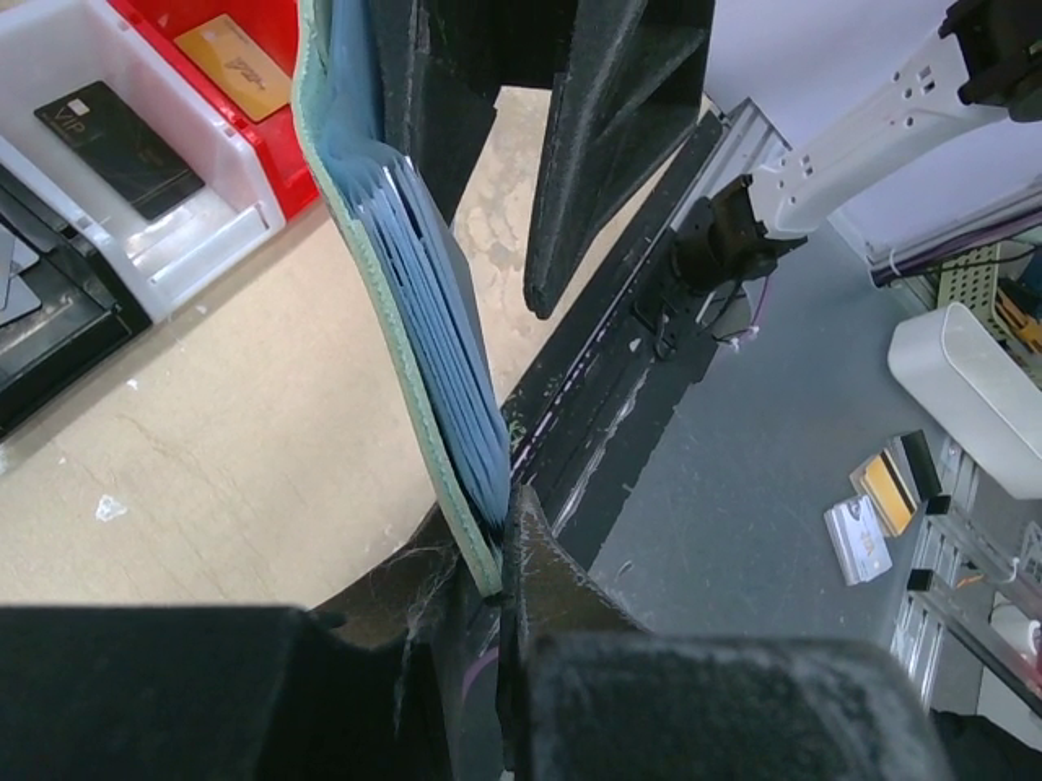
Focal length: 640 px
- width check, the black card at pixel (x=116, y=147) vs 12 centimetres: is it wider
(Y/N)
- N
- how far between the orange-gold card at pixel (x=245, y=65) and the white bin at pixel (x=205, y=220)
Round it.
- approx. 15 centimetres
